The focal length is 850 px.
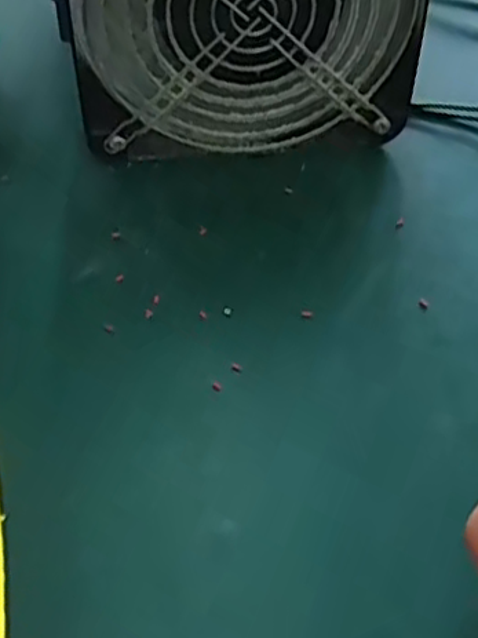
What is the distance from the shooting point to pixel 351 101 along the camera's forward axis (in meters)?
0.371

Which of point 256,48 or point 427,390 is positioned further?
point 256,48

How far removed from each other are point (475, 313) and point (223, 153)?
13.4cm

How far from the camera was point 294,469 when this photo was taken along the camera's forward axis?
297mm

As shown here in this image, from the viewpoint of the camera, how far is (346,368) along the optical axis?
1.030 feet

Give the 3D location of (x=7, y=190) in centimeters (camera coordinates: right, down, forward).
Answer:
(-10.0, -5.6, 36.6)

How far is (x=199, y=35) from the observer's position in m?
0.337

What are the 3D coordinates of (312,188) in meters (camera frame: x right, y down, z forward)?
(0.033, -0.058, 0.375)

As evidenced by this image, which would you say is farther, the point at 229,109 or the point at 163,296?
the point at 229,109

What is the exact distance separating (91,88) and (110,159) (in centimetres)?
3.5

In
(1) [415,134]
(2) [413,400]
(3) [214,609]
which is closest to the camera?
(3) [214,609]

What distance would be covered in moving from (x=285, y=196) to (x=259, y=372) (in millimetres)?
97

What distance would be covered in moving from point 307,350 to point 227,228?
2.74 inches

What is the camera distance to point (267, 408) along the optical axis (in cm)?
30.2

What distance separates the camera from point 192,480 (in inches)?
11.57

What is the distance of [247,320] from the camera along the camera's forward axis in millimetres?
324

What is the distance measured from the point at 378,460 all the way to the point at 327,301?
0.217 feet

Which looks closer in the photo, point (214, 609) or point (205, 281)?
point (214, 609)

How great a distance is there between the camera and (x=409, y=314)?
331 millimetres

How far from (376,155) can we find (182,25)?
11.2 centimetres

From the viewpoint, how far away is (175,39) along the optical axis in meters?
0.337

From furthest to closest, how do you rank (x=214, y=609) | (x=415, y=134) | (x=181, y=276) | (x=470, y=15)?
(x=470, y=15) > (x=415, y=134) > (x=181, y=276) > (x=214, y=609)

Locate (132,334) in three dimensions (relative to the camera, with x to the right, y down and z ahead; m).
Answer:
(-0.039, 0.006, 0.317)
